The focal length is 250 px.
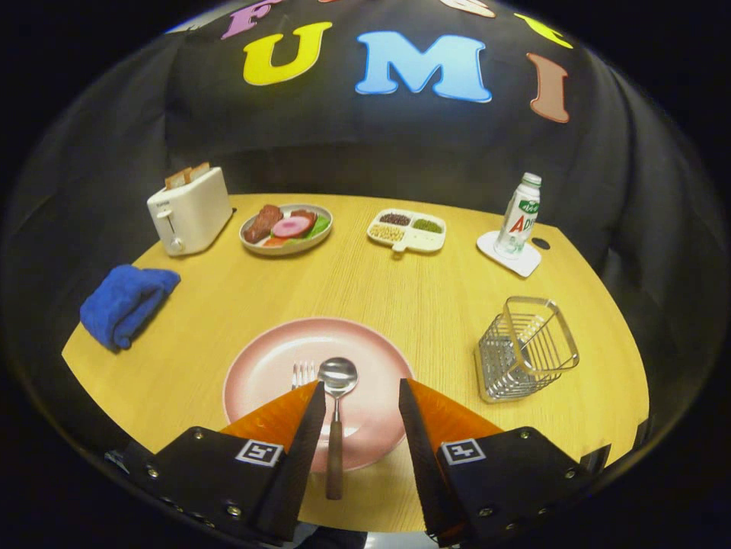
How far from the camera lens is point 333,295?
1.192 ft

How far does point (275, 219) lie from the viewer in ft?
1.646

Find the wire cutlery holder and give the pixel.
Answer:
(528, 349)

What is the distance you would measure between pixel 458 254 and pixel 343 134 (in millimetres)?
467

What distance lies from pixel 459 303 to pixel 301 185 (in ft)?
1.997

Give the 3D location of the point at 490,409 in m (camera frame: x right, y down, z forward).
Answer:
(0.142, 0.175, 0.209)

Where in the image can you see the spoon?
(336,397)

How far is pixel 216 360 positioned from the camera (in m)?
0.252

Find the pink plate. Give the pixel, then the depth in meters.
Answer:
(269,367), 0.245 meters

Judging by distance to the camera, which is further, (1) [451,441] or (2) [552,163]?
(2) [552,163]

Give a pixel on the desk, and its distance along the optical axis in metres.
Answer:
[406,289], 0.378 metres

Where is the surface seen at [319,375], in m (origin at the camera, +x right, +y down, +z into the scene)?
(-0.050, 0.125, 0.243)

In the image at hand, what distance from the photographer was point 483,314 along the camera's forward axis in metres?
0.334

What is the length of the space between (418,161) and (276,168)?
1.405 feet

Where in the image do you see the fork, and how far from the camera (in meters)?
(303, 373), 0.245 meters

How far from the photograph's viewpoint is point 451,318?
32.9 centimetres

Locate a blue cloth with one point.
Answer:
[127,303]

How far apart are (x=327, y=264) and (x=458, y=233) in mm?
318

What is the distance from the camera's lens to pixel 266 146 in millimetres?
602

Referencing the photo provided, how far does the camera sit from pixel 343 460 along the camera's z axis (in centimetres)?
15.9

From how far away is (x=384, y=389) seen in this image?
0.233 meters

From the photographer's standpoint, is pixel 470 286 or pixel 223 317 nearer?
pixel 223 317

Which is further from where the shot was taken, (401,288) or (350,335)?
(401,288)
